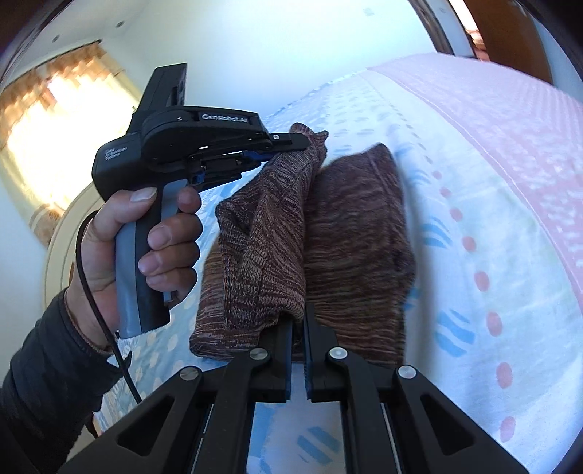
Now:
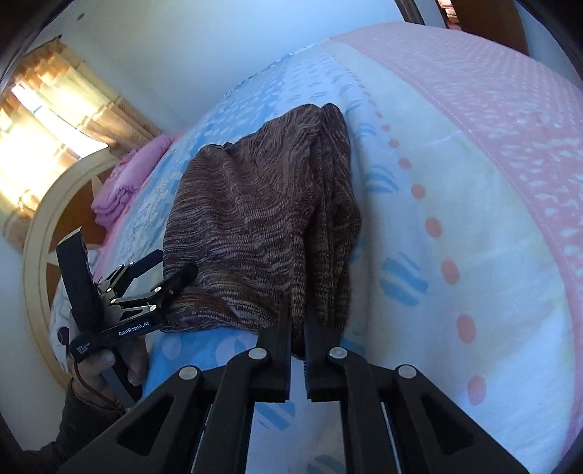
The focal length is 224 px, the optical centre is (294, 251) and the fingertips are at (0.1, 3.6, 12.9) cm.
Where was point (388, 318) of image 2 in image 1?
[440, 369]
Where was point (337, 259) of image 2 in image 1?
[394, 305]
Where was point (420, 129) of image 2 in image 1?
[468, 178]
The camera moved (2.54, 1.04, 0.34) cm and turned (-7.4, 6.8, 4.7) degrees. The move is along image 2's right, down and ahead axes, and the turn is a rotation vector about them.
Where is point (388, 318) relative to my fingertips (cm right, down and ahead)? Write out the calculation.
Same point in image 1: (440, 369)
Lens distortion: too large to triangulate
Estimated depth ≈ 11.2 cm
Right of the camera ≈ 5.2 cm
Down from the camera ≈ 3.7 cm
Offset = (right, down, depth) - fingertips = (5.2, 3.7, 11.2) - (0.1, 3.6, 12.9) = (5.1, 0.1, -1.7) cm
Would closing now pinch that exact spot? no
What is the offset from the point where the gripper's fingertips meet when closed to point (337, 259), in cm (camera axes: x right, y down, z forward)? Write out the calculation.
Same point in image 1: (394, 305)
Lens distortion: too large to triangulate
Estimated depth ≈ 14.0 cm
Right of the camera = (x - centre x) * depth / focal length = (337 - 294) * 14.0 / 224 = 2.7 cm
Down from the camera = (y - centre y) * depth / focal length = (259 - 251) * 14.0 / 224 = 0.5 cm
Offset = (right, down, depth) - fingertips = (2.7, 0.5, 14.0) - (0.1, 3.6, 12.9) = (2.6, -3.1, 1.1) cm
Would closing now pinch that exact spot? no
